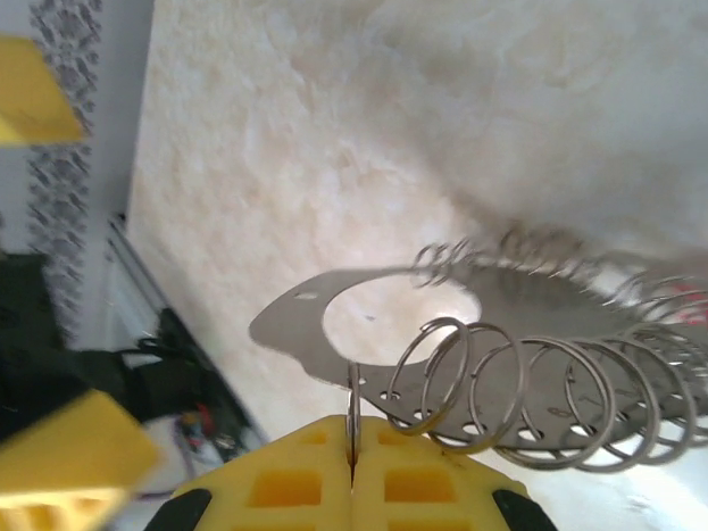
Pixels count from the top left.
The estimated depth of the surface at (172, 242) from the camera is 52.2 centimeters.
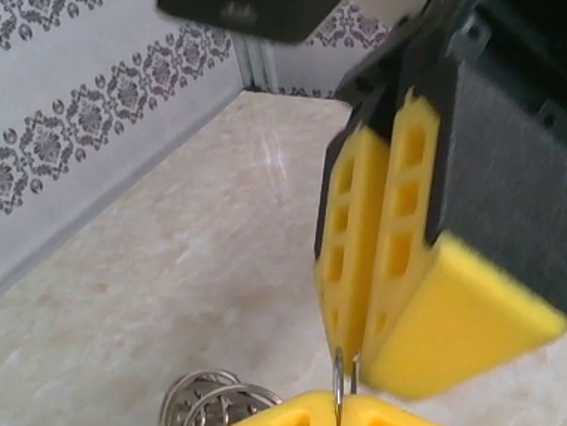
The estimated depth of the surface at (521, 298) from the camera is 10.7 centimeters.
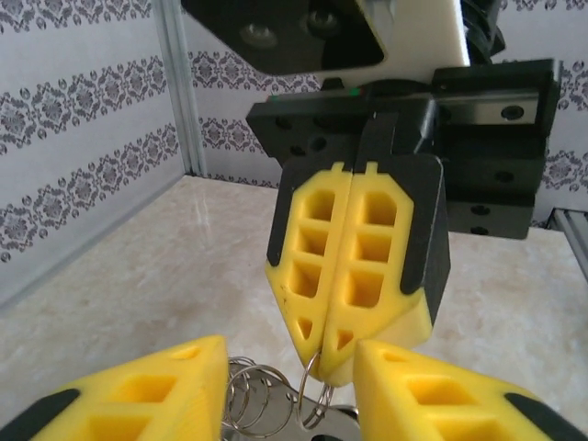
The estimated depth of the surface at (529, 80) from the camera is 10.1 centimeters.
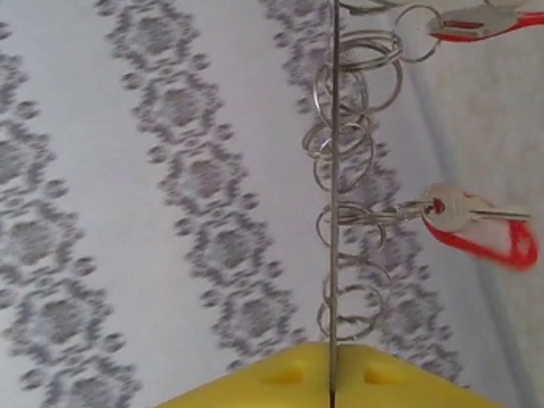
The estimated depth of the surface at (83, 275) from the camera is 47.7 centimeters.
